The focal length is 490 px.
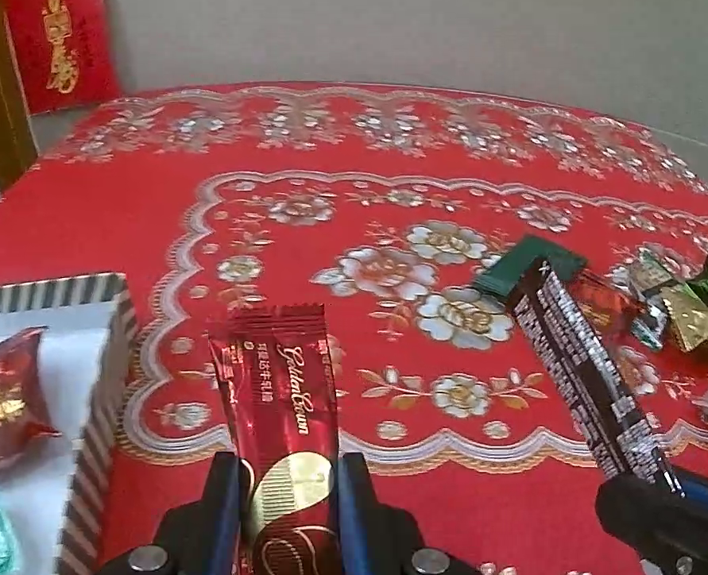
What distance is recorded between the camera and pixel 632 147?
581mm

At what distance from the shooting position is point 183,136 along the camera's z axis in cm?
47.8

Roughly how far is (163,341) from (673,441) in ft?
0.949

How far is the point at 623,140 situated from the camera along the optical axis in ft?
1.952

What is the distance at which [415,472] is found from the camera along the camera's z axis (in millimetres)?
200

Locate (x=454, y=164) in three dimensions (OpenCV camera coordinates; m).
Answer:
(0.098, -0.118, 0.451)

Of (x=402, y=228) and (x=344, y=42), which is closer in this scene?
(x=402, y=228)

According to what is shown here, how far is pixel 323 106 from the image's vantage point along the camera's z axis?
0.556m

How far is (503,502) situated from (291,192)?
279 millimetres

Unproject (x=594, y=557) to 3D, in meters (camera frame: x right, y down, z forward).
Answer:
(0.110, 0.111, 0.170)

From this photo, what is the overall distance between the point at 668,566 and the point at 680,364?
8.82 inches

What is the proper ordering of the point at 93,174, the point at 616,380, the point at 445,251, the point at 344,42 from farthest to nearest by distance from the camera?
the point at 344,42 > the point at 93,174 > the point at 445,251 > the point at 616,380

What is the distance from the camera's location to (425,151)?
1.538ft

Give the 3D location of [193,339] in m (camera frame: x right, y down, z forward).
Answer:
(-0.086, 0.027, 0.251)

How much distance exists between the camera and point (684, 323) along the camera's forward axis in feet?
0.844

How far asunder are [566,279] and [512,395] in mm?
105

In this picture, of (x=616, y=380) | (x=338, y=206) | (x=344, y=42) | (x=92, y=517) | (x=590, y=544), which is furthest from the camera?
(x=344, y=42)

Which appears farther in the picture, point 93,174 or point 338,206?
point 93,174

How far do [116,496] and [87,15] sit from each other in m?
0.661

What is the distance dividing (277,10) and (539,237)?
479 millimetres

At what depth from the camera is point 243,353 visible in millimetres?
129

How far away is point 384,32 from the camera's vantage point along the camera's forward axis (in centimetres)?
61.8

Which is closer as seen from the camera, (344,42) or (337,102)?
(337,102)
